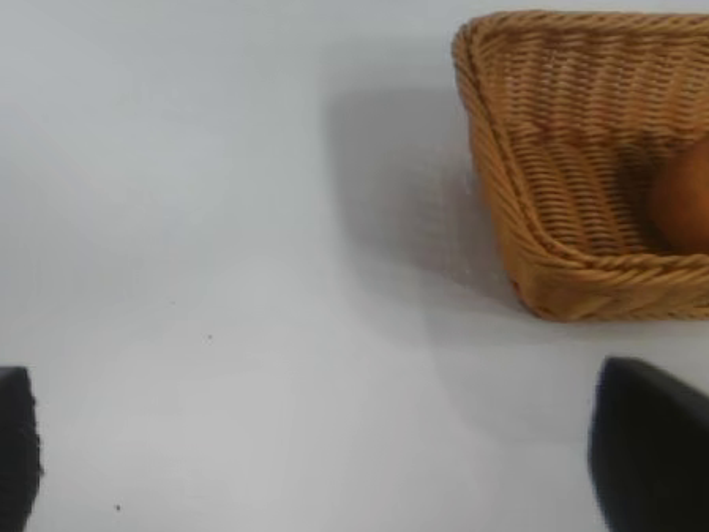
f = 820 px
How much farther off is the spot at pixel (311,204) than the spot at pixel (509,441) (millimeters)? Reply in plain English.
77mm, approximately.

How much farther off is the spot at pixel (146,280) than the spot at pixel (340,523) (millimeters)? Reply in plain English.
66mm, approximately.

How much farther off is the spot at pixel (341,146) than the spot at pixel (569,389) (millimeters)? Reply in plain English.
87mm, approximately.

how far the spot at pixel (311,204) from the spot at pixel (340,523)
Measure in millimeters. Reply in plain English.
Approximately 189mm.

